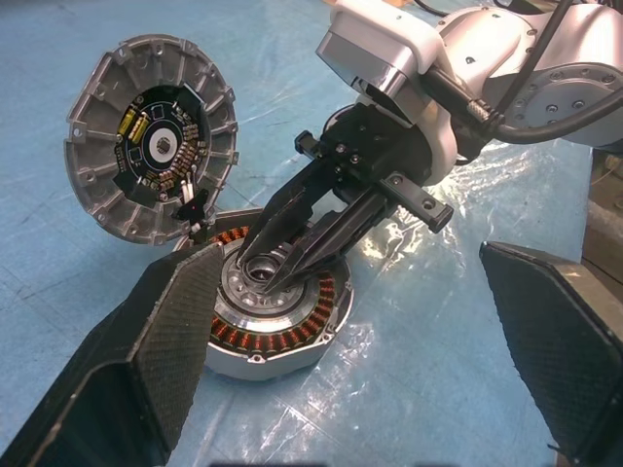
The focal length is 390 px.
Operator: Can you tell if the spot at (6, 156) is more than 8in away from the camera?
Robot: yes
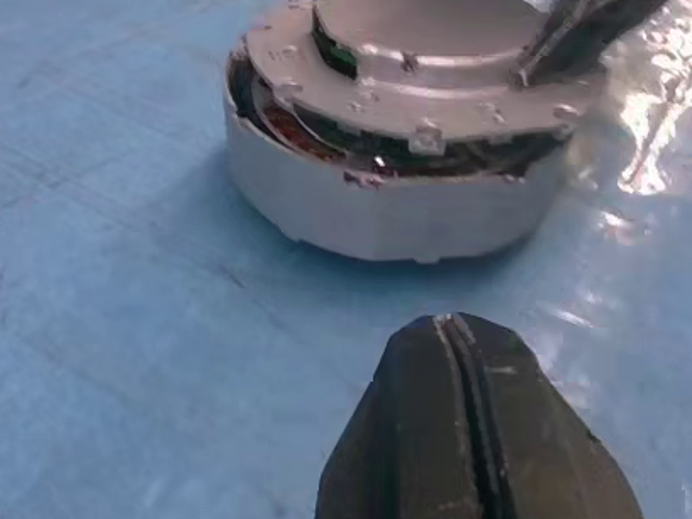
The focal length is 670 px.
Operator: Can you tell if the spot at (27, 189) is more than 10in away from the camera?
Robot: no
